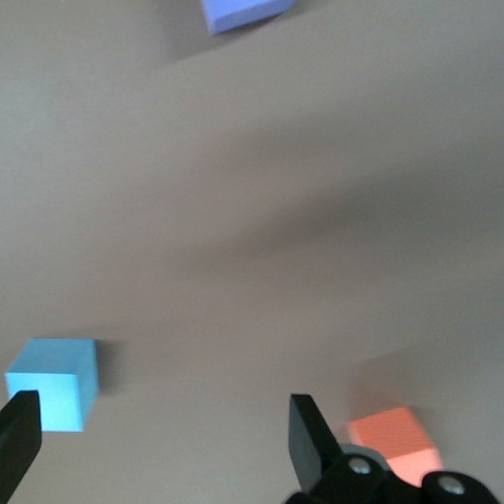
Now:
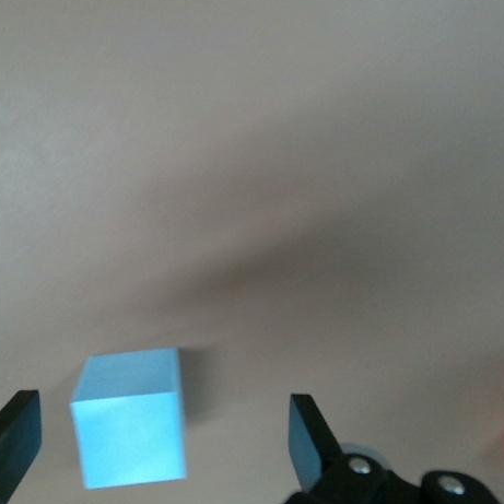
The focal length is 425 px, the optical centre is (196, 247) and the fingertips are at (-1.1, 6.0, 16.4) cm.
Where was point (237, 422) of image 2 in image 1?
[136, 397]
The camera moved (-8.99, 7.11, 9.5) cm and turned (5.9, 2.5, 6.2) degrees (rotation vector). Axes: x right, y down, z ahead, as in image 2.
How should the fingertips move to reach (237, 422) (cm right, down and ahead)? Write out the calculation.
Match in image 1: (136, 397)
Lens distortion: small
With the camera's turn undone = (136, 397) rotated by (-5.9, -2.5, -6.2) degrees = (134, 456)
Disparity in x = 134 - 237 = -103 px
Pixels from centre = 134 - 196 = -62 px
Depth = (focal length * move right - pixels from centre * move ahead) / disparity = (425 * (-8.99) - (-62) * 9.5) / (-103) = (-3820.75 - (-589)) / (-103) = -3231.75 / (-103) = 31.4 cm
Right of the camera = (x - centre x) * depth / focal length = (237 - 196) * 31.4 / 425 = 3.0 cm
Down from the camera = (y - centre y) * depth / focal length = (422 - 247) * 31.4 / 425 = 12.9 cm
Offset = (right, down, depth) - fingertips = (3.0, 12.9, 31.4) - (-1.1, 6.0, 16.4) = (4.1, 6.9, 15.0) cm
Is that point where the fingertips would close? no
